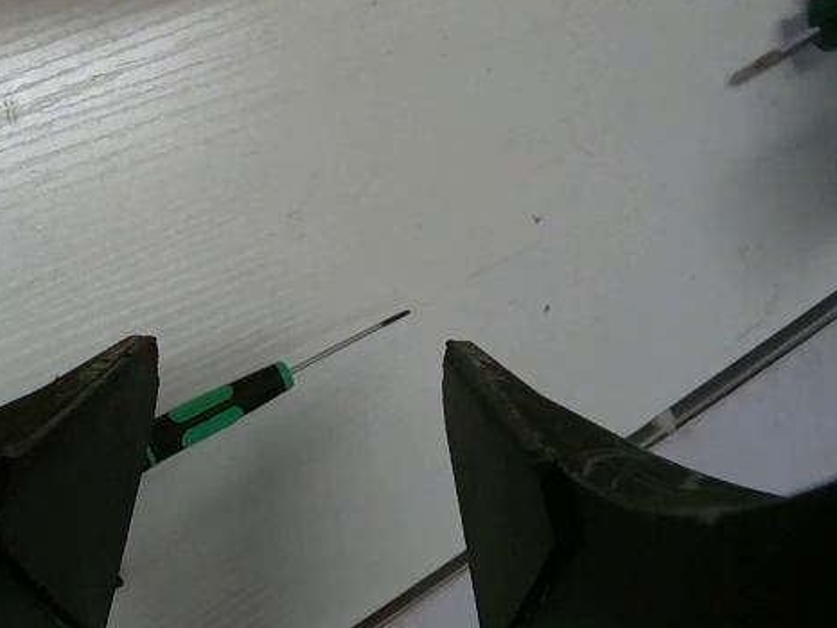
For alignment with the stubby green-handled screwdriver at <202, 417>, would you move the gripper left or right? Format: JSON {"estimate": "left"}
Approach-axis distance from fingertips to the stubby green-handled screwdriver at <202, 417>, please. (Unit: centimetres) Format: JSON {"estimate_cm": 2.2}
